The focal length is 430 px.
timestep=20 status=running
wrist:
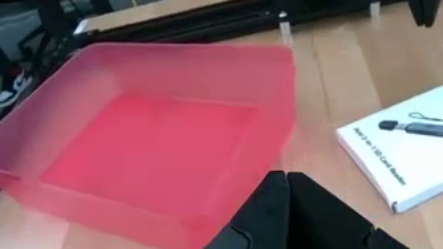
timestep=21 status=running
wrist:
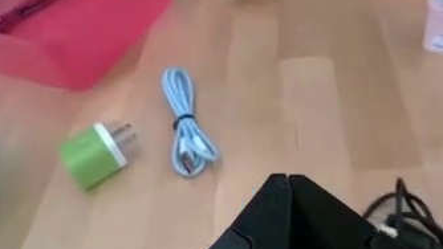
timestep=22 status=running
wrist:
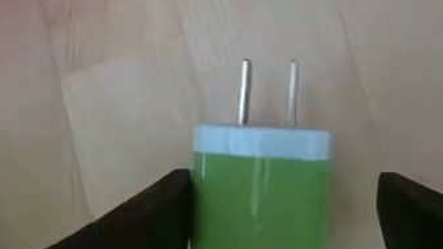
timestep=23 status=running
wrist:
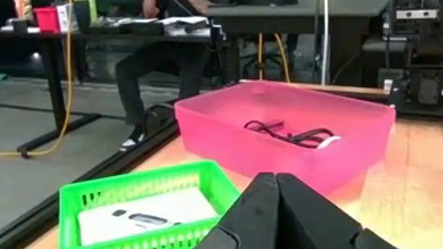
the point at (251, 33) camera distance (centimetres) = 112.9
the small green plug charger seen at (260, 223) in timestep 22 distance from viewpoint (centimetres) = 9.7
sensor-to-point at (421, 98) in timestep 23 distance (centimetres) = 69.7
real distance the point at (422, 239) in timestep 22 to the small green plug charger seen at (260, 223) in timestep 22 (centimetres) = 3.4
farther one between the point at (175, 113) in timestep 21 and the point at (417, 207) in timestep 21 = point at (175, 113) in timestep 21
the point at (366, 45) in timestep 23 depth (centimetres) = 102.5
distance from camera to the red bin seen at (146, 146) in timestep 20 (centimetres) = 43.0
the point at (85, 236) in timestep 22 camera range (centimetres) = 7.1
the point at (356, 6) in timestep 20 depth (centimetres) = 49.0
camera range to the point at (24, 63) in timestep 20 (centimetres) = 263.9
